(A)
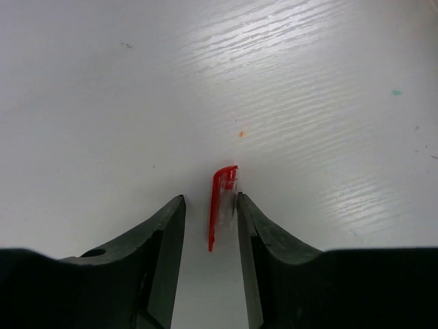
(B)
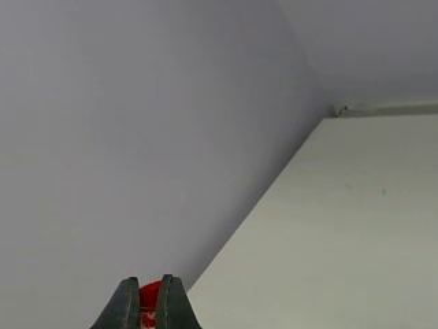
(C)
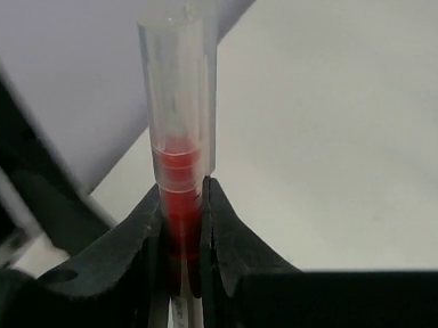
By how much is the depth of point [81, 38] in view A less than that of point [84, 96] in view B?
47.7 centimeters.
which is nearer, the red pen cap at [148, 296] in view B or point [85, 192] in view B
The red pen cap at [148, 296] in view B.
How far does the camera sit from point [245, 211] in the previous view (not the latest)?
~76.5 centimeters.
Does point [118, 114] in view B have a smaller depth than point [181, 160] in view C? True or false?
False.
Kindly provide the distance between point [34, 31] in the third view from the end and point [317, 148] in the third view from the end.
~16.4 centimeters.
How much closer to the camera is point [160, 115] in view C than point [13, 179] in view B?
47.5 centimeters.
